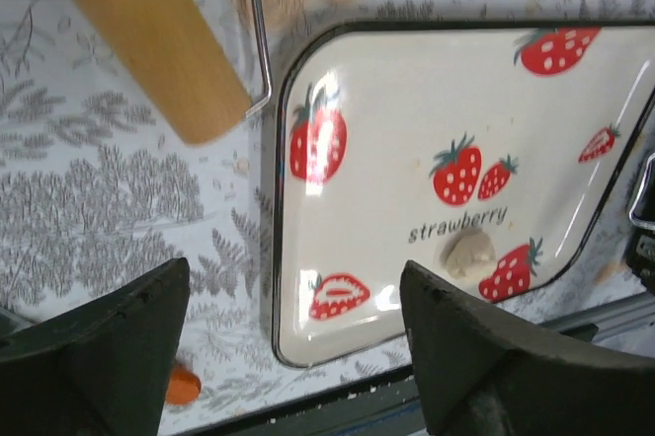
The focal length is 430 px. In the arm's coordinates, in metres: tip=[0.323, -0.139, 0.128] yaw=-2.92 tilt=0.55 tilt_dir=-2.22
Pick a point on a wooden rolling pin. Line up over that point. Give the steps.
Wooden rolling pin: at (159, 47)
Spot straight below the gripper: (207, 153)
Error right in the image ≈ -0.024 m
Error up in the image ≈ 0.063 m
Image right, in the arm's axes = (cos(yaw), sin(yaw)) = (cos(-2.92), sin(-2.92)) = (-0.976, -0.220)
Image up, in the arm's axes = (-sin(yaw), cos(yaw)) = (0.220, -0.976)
Move = error right × image right + error up × image up = -0.024 × (-0.976, -0.220) + 0.063 × (0.220, -0.976) = (0.037, -0.056) m
Target = tip + move = (0.323, -0.139) + (0.037, -0.056) = (0.360, -0.195) m
Distance to move = √(0.037² + (-0.056)²) = 0.067 m
Lined up already (within 0.02 m)? 0.067 ≥ 0.02, so no
